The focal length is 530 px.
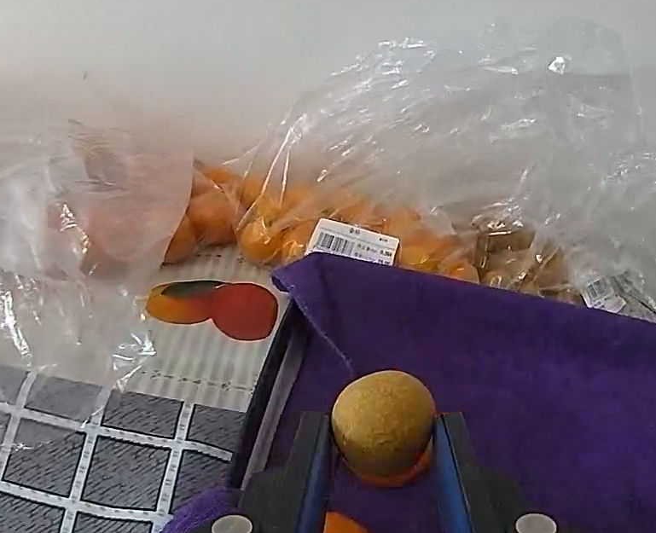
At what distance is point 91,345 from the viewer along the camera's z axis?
0.814ft

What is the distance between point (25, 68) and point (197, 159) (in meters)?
0.19

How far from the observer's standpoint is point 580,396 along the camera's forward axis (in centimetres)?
27.8

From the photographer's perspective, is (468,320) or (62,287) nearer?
(62,287)

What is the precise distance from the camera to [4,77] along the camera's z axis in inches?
15.34

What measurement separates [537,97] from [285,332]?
25.2cm

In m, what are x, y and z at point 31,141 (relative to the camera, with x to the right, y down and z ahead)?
(-0.191, -0.081, 0.291)

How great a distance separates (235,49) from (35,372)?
10.78 inches

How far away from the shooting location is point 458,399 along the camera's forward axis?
0.883ft

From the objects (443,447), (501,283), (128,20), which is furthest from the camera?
(128,20)

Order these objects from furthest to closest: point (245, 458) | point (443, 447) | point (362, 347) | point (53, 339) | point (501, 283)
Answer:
point (501, 283) → point (362, 347) → point (53, 339) → point (245, 458) → point (443, 447)

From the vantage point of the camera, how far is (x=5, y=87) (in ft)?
1.29

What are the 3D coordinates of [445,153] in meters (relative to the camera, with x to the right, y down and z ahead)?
(0.083, -0.082, 0.364)

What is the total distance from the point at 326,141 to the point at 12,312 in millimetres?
230

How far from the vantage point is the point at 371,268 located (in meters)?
0.30

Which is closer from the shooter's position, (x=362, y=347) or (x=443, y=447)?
(x=443, y=447)

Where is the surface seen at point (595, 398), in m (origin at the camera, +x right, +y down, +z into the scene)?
(0.158, 0.078, 0.277)

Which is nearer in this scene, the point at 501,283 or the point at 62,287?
the point at 62,287

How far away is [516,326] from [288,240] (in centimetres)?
15.7

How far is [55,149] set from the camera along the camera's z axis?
0.29 meters

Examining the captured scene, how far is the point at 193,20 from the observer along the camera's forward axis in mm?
368

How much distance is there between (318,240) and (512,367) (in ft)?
0.48

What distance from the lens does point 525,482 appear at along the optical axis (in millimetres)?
225
